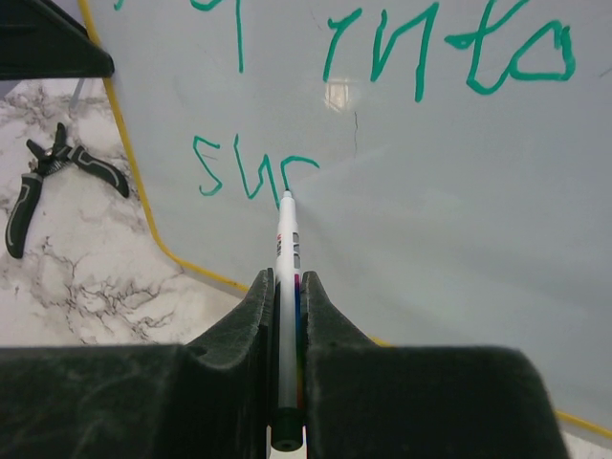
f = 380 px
Relative to the camera, the point at (x=98, y=306) sits at a depth of 31.7 centimeters.
The distance between the lens and the point at (x=271, y=100) is 17.4 centimeters.
The nearer to the camera, of the point at (x=250, y=274) and the point at (x=67, y=251), is the point at (x=250, y=274).
The z-distance from the camera to the point at (x=428, y=44) is 13.1 centimeters.
Depth-wise, of the point at (x=464, y=140) and the point at (x=399, y=256), the nearer is the point at (x=464, y=140).
